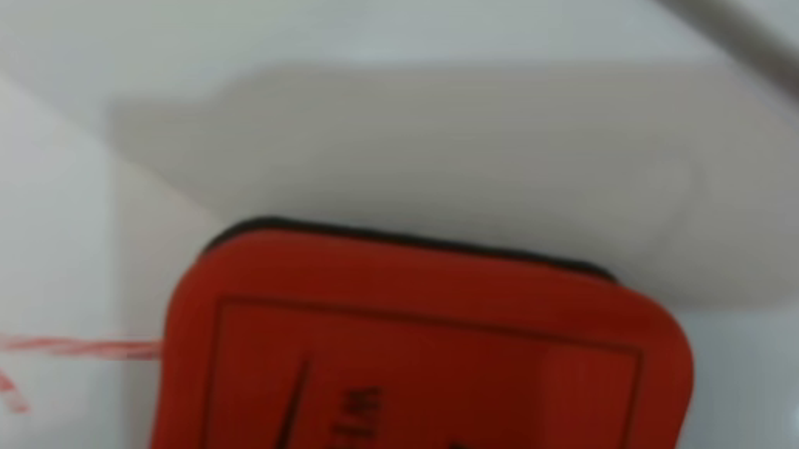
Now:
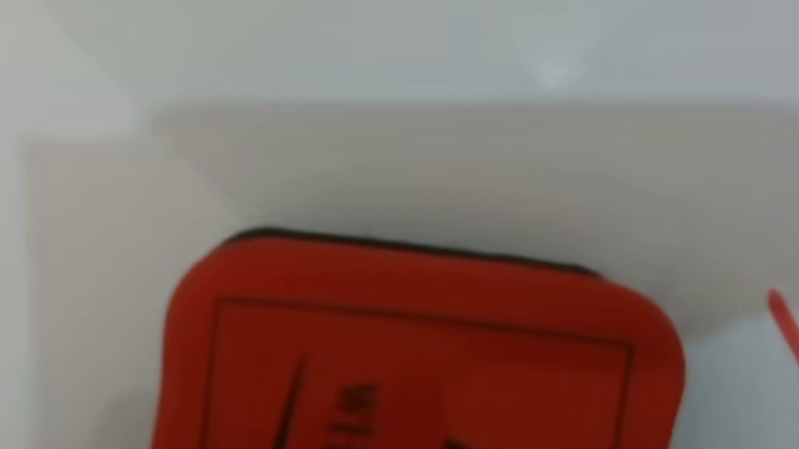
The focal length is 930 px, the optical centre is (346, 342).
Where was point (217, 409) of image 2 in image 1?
moved
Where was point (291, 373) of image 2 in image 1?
moved
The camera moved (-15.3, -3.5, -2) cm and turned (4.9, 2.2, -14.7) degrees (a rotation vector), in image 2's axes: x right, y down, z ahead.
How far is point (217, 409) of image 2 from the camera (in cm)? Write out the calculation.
Match in image 1: it moved, so can't triangulate
Depth ≈ 9.4 cm
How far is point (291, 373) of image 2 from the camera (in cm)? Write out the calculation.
Match in image 1: it moved, so can't triangulate
Depth ≈ 9.3 cm
